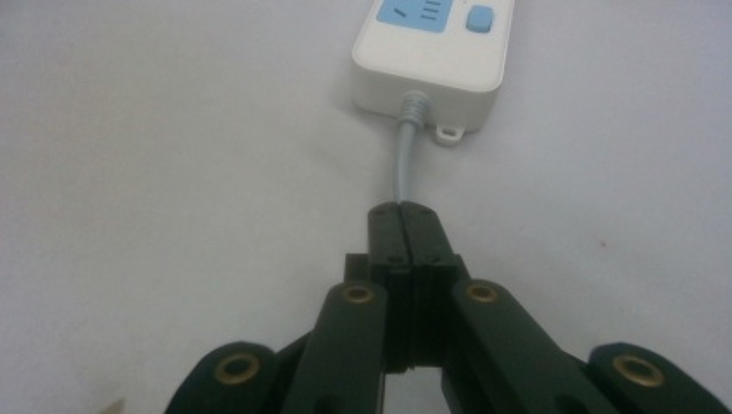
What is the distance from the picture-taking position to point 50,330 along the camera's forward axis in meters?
0.139

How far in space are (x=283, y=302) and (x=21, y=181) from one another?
0.135 m

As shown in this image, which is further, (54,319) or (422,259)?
(54,319)

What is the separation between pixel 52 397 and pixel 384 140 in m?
0.162

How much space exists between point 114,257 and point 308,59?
13.9cm

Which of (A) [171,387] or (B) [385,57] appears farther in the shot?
(B) [385,57]

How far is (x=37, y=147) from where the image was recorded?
178mm

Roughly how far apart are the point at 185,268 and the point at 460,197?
0.120 m

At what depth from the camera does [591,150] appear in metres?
0.184

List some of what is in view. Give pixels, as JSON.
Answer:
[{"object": "grey cord", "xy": [403, 163]}]

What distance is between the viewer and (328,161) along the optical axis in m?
0.178

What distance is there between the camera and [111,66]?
206 mm

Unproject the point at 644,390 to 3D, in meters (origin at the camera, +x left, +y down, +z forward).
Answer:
(-0.038, 0.025, 0.051)

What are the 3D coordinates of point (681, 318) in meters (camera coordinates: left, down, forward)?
(-0.123, 0.043, 0.145)

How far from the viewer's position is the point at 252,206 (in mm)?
165

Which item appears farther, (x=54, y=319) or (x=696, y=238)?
(x=696, y=238)

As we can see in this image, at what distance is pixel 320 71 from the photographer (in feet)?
0.679

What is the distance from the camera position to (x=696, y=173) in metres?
0.179
